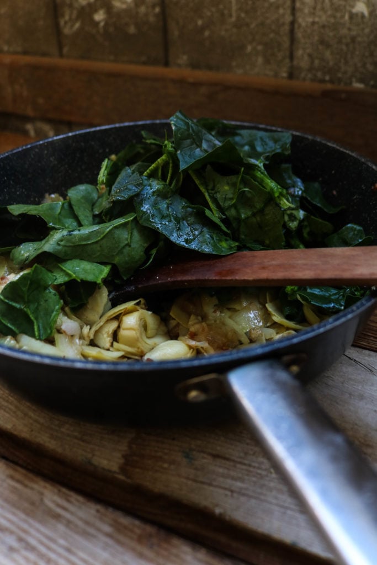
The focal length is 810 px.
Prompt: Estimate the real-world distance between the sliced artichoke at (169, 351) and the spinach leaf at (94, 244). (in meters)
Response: approx. 0.091 m

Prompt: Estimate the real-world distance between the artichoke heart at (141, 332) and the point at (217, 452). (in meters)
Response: approx. 0.102 m

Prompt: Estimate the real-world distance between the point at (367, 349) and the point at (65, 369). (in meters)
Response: approx. 0.233 m

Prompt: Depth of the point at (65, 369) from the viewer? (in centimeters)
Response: approx. 42.8 cm

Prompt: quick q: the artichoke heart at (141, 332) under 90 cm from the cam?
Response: yes

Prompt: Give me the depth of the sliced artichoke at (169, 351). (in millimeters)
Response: approx. 529 mm

